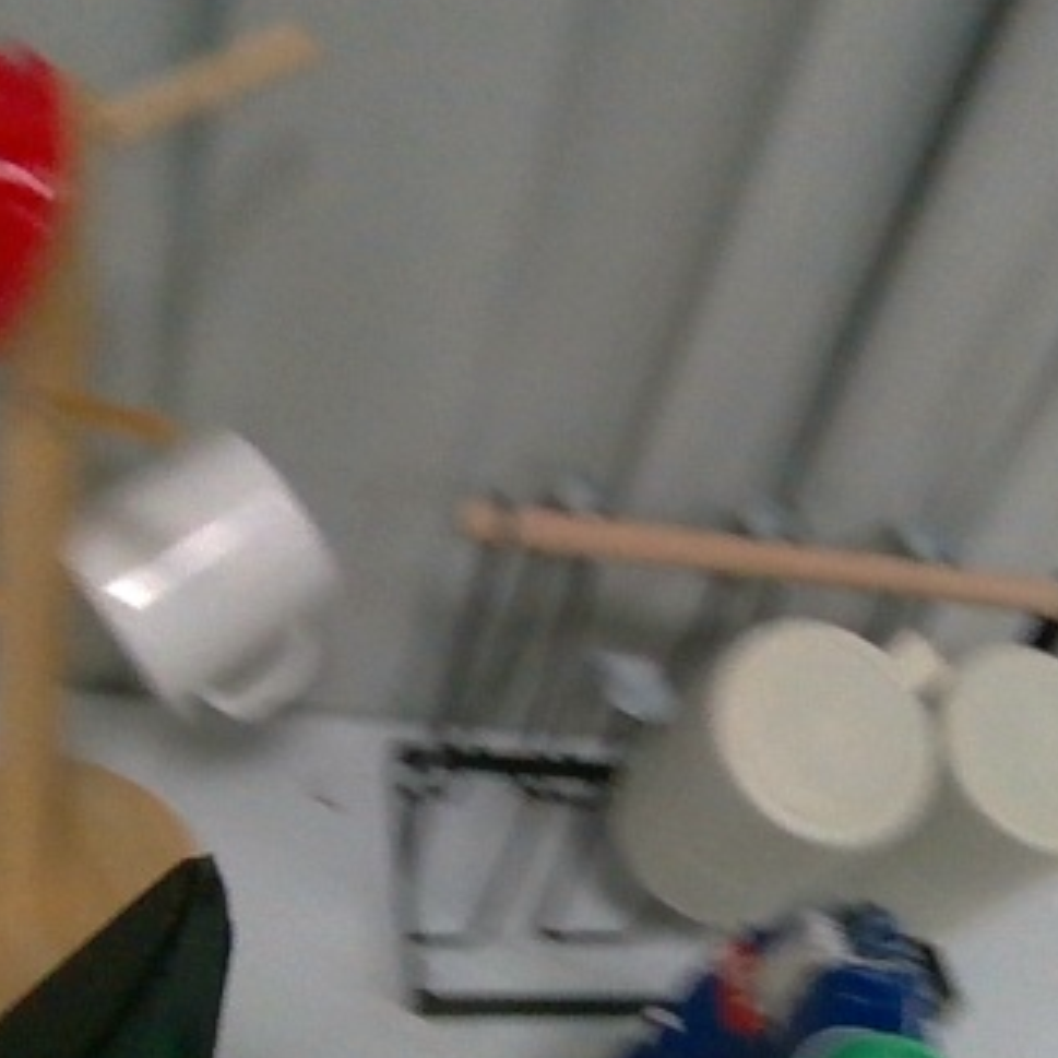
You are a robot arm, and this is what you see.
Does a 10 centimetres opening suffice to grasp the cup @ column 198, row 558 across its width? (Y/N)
Y

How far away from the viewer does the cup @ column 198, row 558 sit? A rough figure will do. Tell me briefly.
That's 39 centimetres.

